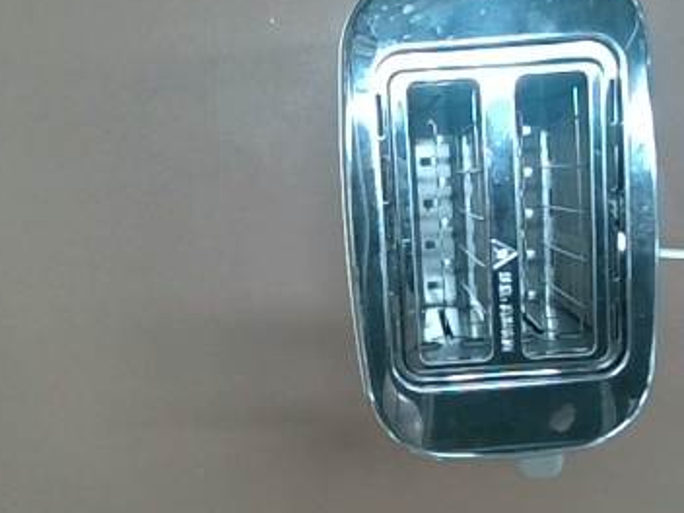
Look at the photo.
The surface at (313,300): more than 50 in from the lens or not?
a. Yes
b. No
b
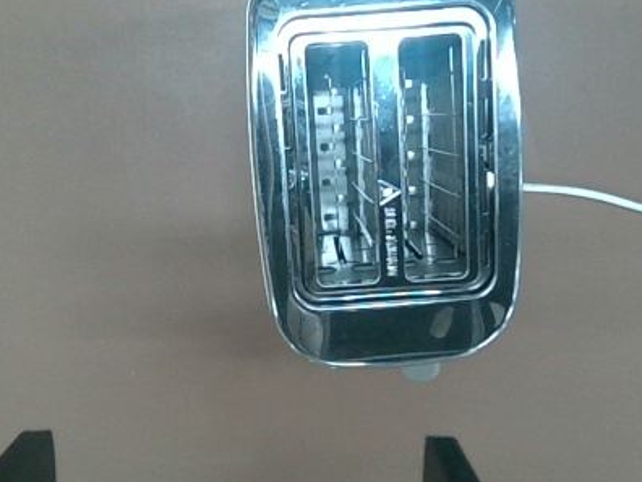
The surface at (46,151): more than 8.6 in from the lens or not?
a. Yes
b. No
a
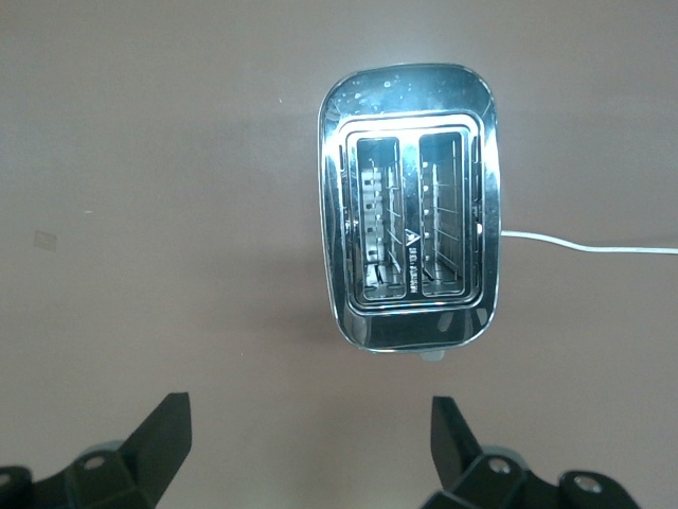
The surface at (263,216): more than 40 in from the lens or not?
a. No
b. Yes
a
